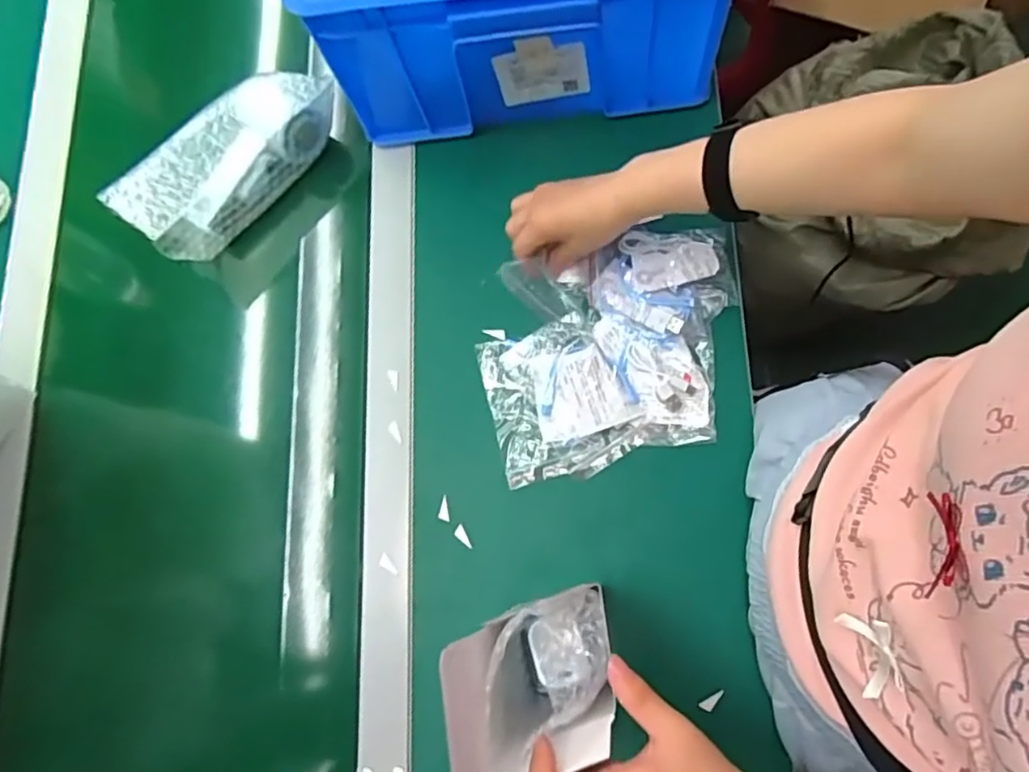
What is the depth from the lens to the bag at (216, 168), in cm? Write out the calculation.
Opposite edges: (144, 236), (334, 82)
True size across the view ≈ 22.2 cm
Size in the image = √((334 − 144)² + (236 − 82)²) = 245 px
Focal length ≈ 640 px
Depth = focal length × true size ÷ size in the image = 640 × 22.2 ÷ 245 = 58.0 cm
